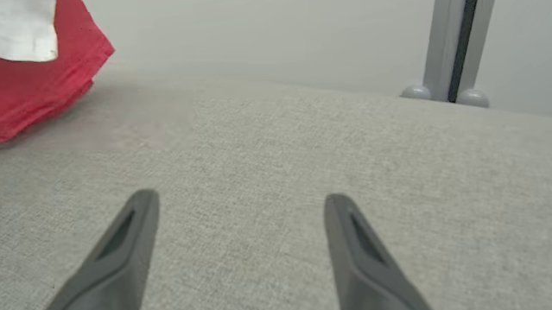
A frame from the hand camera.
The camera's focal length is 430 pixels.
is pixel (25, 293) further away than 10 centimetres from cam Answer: Yes
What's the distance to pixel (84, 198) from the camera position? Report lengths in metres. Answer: 0.226 metres
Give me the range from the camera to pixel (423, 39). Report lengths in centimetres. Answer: 56.3 centimetres
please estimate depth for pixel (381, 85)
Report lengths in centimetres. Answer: 61.4 centimetres
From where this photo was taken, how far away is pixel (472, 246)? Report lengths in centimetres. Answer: 18.3 centimetres
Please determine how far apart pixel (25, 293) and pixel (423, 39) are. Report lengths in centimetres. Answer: 53.3 centimetres
